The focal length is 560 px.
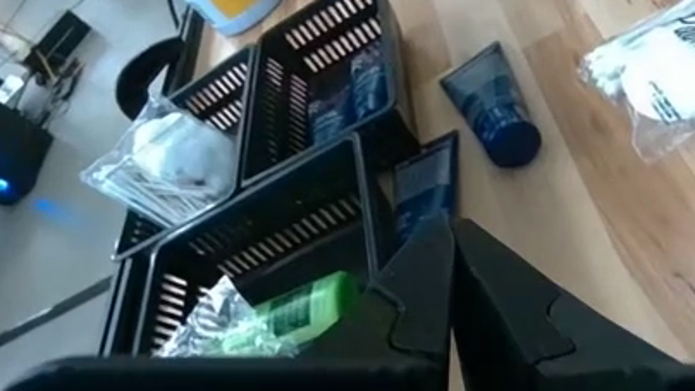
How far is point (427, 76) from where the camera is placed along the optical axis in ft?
1.24

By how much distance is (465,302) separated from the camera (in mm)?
86

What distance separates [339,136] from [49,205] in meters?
3.20

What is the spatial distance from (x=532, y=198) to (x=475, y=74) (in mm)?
89

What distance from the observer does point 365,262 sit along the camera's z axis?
12.64 inches

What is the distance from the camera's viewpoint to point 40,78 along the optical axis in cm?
393.9

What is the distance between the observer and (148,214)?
0.41m

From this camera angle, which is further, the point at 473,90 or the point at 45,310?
the point at 45,310

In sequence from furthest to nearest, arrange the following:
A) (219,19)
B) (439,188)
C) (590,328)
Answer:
(219,19) > (439,188) > (590,328)

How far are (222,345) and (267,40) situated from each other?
255 millimetres

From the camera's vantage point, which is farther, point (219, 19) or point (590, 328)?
point (219, 19)

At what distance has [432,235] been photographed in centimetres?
9.4

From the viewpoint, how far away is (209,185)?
42.1cm

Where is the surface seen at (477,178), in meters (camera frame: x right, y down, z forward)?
(0.073, -0.010, 0.305)

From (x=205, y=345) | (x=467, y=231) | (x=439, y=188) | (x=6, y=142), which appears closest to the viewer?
(x=467, y=231)

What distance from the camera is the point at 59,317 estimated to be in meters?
2.37

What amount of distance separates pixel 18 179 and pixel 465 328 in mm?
3763

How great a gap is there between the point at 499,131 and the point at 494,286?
215mm

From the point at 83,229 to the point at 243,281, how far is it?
2.59 meters

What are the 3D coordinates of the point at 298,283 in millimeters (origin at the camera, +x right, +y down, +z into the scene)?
(-28, 52, 345)

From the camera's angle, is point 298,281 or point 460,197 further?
point 298,281

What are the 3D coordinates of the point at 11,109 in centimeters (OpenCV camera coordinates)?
(-197.2, -51.4, 343.3)

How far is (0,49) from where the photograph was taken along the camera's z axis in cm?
401.7
